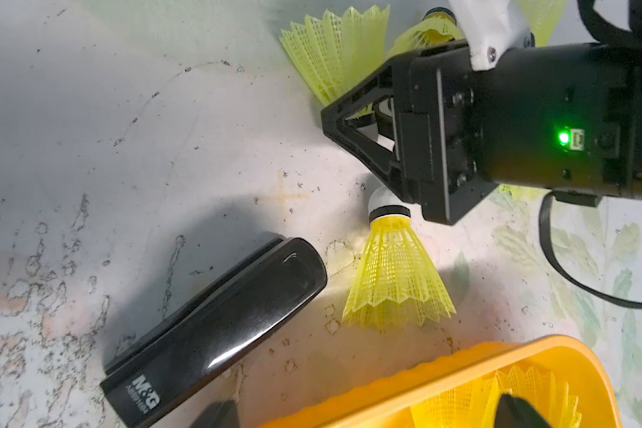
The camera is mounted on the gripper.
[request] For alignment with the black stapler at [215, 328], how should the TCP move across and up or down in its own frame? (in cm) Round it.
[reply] left 6, down 4
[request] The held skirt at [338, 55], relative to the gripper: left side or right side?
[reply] left
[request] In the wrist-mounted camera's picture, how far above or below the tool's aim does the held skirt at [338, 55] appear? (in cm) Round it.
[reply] up 4
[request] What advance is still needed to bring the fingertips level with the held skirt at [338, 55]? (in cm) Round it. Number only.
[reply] 18
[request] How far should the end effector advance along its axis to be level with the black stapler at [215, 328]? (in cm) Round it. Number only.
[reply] 6
